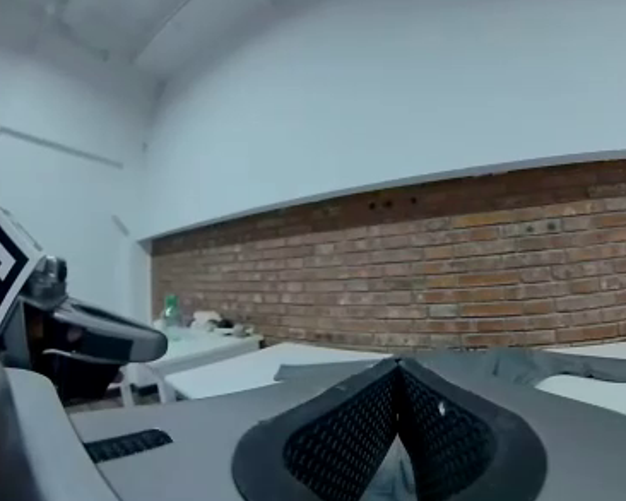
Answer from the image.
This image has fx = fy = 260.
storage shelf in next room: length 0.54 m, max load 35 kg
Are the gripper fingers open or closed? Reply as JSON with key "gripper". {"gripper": "closed"}
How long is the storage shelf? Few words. 0.54 m
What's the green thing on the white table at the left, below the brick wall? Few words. looks like a green plastic bottle
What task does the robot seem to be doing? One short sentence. It seems to be handling a grey piece of fabric on a table.
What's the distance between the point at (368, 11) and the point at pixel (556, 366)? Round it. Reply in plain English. The vector from the point at (368, 11) to the point at pixel (556, 366) has a length of 180 centimetres.
